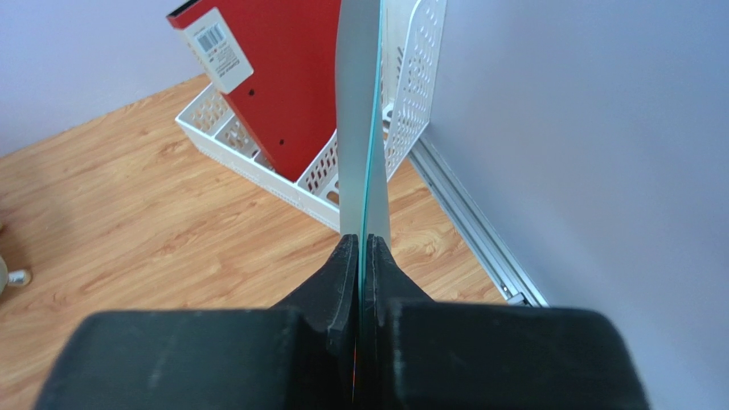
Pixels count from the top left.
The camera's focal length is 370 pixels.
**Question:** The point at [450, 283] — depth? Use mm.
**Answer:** It's roughly 523 mm from the lens.

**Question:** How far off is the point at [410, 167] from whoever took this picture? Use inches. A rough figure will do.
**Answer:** That's 24 in.

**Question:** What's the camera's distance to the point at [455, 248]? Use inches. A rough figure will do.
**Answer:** 21 in, roughly.

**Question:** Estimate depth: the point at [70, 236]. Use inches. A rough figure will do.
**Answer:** Its depth is about 24 in.

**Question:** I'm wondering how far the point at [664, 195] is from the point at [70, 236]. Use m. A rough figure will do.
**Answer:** About 0.79 m, straight-line.

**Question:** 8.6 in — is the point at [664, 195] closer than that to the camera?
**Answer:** no

